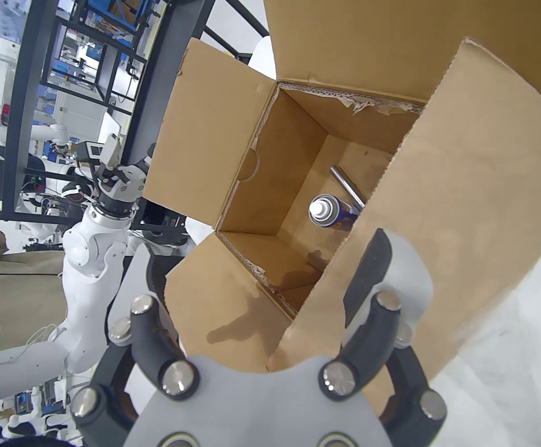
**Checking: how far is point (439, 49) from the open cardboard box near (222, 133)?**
~0.245 meters

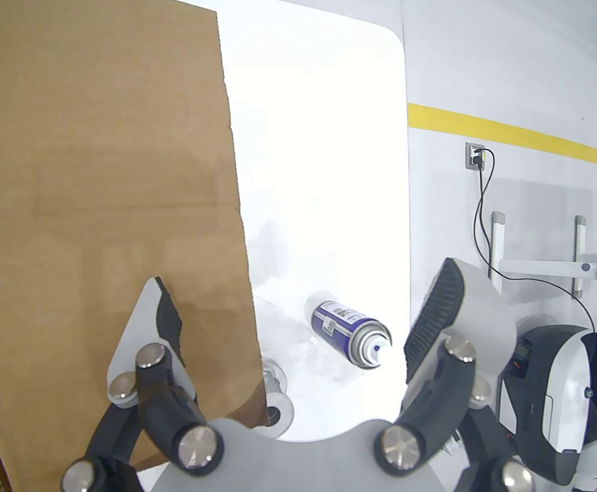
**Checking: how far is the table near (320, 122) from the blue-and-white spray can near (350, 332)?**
~0.226 meters

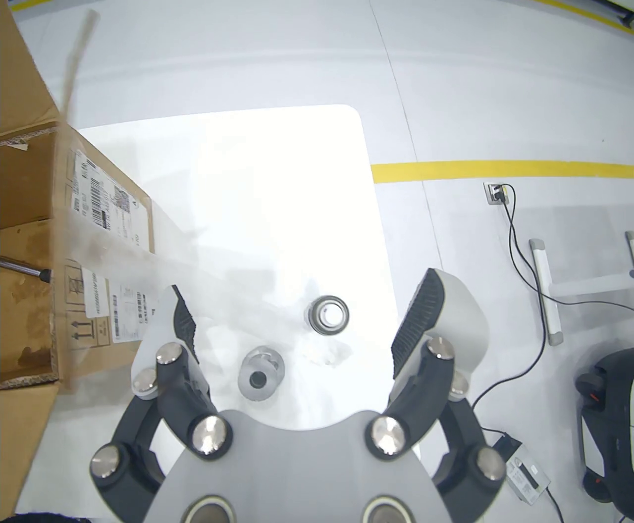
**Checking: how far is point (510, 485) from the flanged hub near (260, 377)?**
~1.115 meters

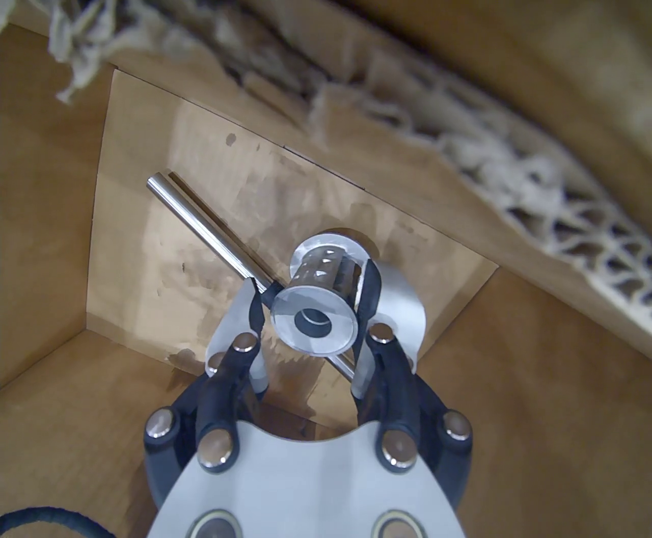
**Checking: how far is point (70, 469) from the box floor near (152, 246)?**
~0.152 meters

